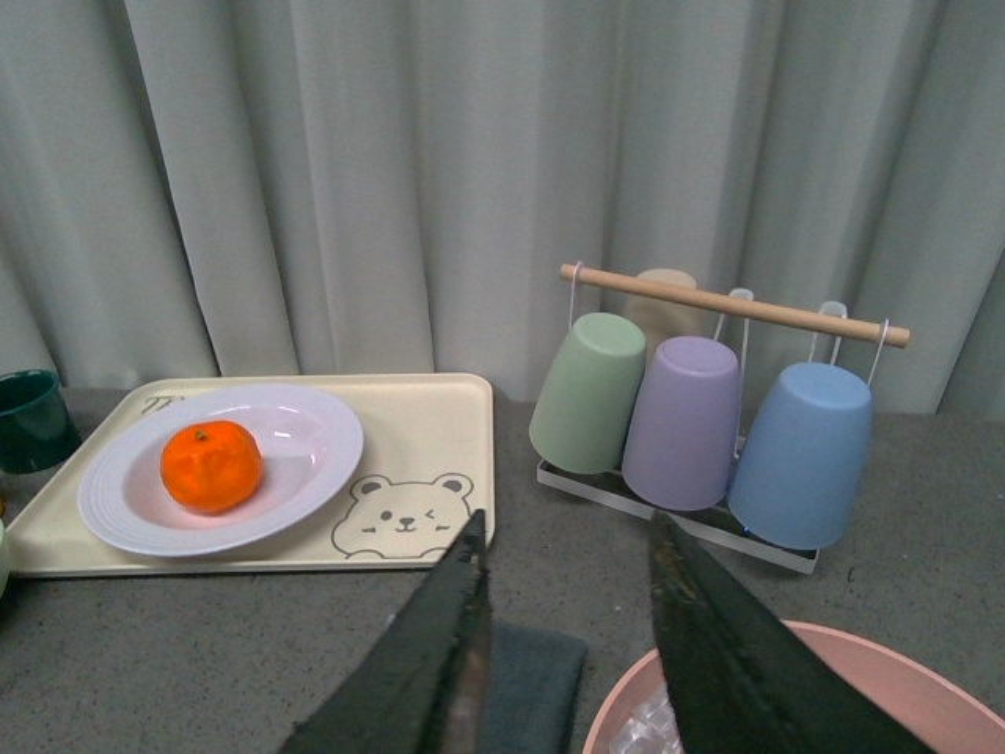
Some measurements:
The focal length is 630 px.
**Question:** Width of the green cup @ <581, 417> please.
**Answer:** ~67 millimetres

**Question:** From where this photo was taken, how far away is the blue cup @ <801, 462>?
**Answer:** ~381 millimetres

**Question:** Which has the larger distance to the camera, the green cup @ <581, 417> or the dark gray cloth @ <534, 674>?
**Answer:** The green cup

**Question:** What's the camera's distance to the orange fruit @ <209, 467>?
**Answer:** ~479 millimetres

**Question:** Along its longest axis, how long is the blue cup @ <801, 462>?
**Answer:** ~123 millimetres

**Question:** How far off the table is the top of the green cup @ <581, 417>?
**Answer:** ~163 millimetres

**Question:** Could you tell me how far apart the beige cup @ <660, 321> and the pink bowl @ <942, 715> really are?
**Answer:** ~322 millimetres

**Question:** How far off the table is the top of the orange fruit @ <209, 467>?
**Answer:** ~70 millimetres

